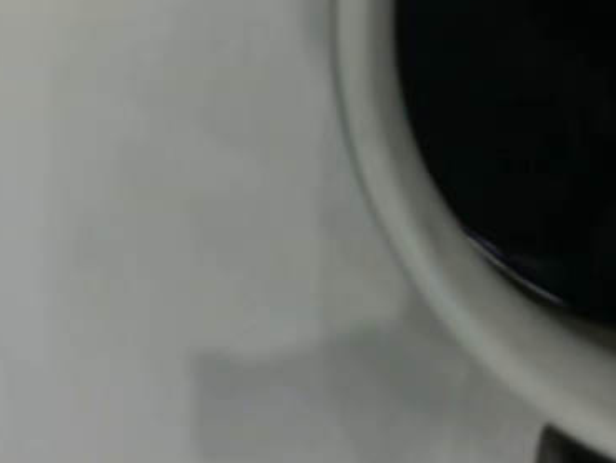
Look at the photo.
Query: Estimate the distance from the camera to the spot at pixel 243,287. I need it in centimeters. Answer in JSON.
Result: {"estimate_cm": 20.7}
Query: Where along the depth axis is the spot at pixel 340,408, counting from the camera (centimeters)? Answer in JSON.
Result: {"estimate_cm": 20.9}
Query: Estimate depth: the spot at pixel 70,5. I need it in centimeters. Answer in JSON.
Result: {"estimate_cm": 20.1}
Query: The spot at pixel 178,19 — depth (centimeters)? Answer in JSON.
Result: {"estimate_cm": 19.8}
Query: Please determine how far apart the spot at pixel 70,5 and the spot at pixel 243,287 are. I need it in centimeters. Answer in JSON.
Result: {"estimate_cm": 6.5}
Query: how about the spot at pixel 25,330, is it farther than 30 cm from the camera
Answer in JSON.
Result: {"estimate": false}
